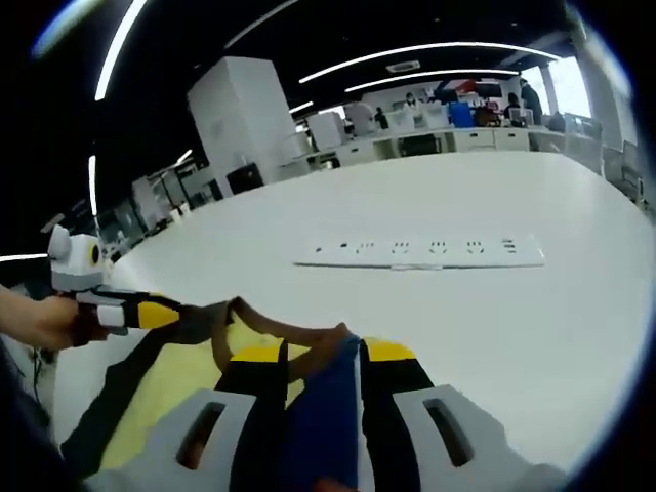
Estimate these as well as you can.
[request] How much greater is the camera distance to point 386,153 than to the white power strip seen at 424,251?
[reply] 199.8 cm
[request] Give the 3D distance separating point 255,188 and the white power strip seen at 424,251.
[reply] 255.6 cm
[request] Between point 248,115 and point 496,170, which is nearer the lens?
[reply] point 496,170
